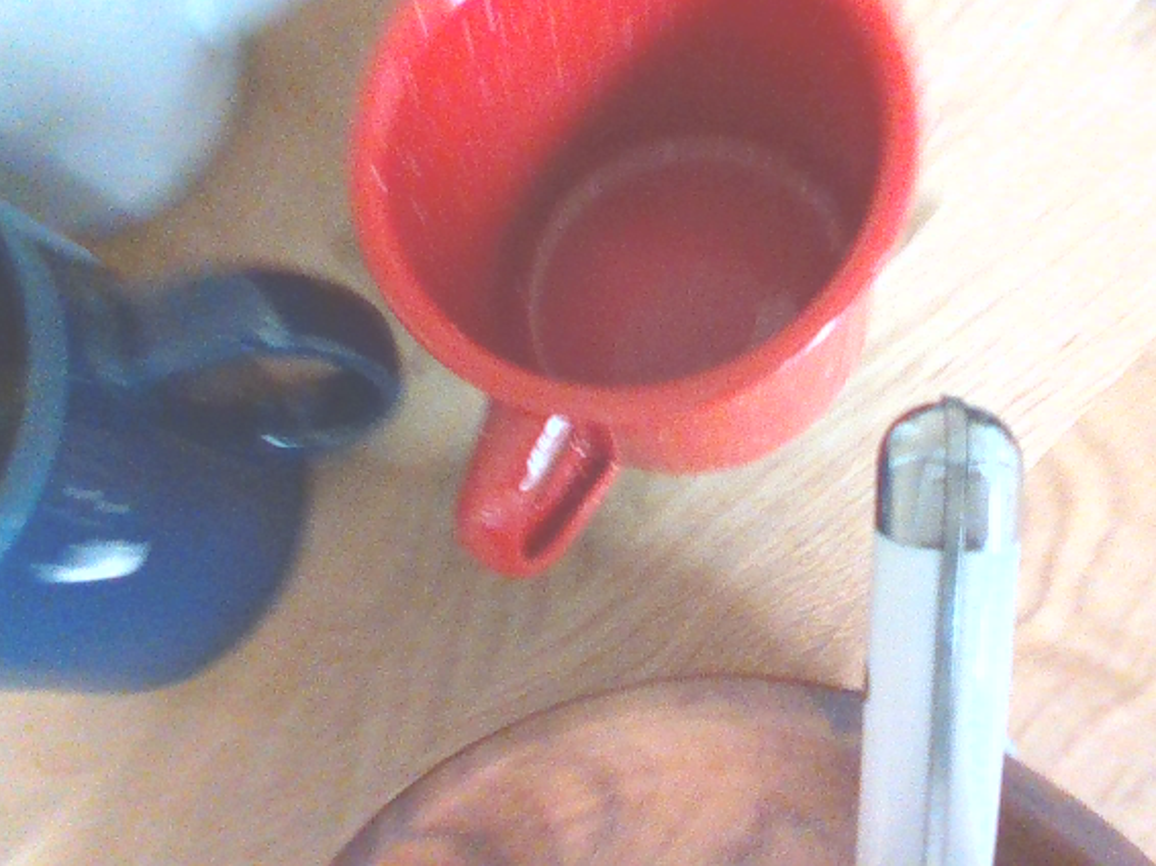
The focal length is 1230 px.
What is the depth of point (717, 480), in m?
0.259
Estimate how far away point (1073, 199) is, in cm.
26.1
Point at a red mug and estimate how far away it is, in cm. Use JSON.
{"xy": [634, 150], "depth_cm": 27.1}
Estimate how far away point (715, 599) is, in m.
0.253
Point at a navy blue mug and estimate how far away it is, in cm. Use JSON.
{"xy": [162, 415], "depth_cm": 21.1}
